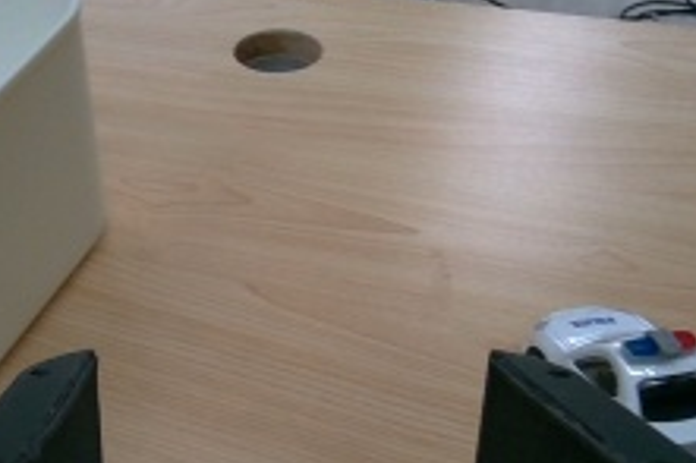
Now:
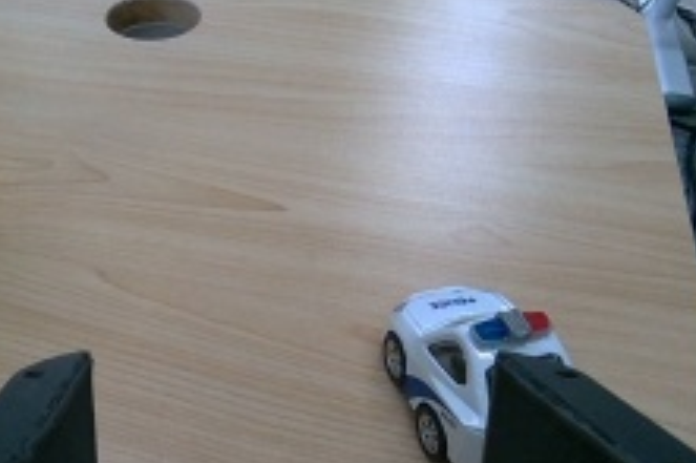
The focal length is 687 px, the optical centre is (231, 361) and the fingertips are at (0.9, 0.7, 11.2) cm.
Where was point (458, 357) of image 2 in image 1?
[606, 372]
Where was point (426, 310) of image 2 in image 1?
[568, 328]
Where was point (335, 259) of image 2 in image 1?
[468, 279]
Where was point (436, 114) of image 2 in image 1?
[555, 144]
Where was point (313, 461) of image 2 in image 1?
out of view
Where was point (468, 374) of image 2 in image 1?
[620, 388]
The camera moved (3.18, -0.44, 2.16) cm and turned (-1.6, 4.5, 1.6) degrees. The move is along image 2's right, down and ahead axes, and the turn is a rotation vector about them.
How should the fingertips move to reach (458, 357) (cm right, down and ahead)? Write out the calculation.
Same point in image 1: (606, 372)
Lens distortion: small
Corrected for the turn = (606, 372) rotated by (1.6, -4.5, -1.6) degrees = (539, 343)
Disparity in x = 539 - 458 = 81 px
Pixels from centre = 539 - 231 = 308 px
Depth = (focal length * move right - pixels from centre * move ahead) / disparity = (687 * 3.18 - 308 * 2.16) / 81 = (2184.66 - 665.28) / 81 = 1519.38 / 81 = 18.8 cm
Right of the camera = (x - centre x) * depth / focal length = (458 - 231) * 18.8 / 687 = 6.2 cm
Down from the camera = (y - centre y) * depth / focal length = (357 - 361) * 18.8 / 687 = -0.1 cm
Offset = (right, down, depth) - fingertips = (6.2, -0.1, 18.8) - (0.9, 0.7, 11.2) = (5.3, -0.8, 7.6) cm
Between the fingers? no
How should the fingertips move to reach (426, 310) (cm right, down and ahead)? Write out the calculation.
Same point in image 1: (568, 328)
Lens distortion: small
Corrected for the turn = (568, 328) rotated by (1.6, -4.5, -1.6) degrees = (503, 302)
Disparity in x = 503 - 426 = 77 px
Pixels from centre = 503 - 231 = 272 px
Depth = (focal length * move right - pixels from centre * move ahead) / disparity = (687 * 3.18 - 272 * 2.16) / 77 = (2184.66 - 587.52) / 77 = 1597.14 / 77 = 20.7 cm
Right of the camera = (x - centre x) * depth / focal length = (426 - 231) * 20.7 / 687 = 5.9 cm
Down from the camera = (y - centre y) * depth / focal length = (310 - 361) * 20.7 / 687 = -1.5 cm
Offset = (right, down, depth) - fingertips = (5.9, -1.5, 20.7) - (0.9, 0.7, 11.2) = (5.0, -2.2, 9.5) cm
Between the fingers? no
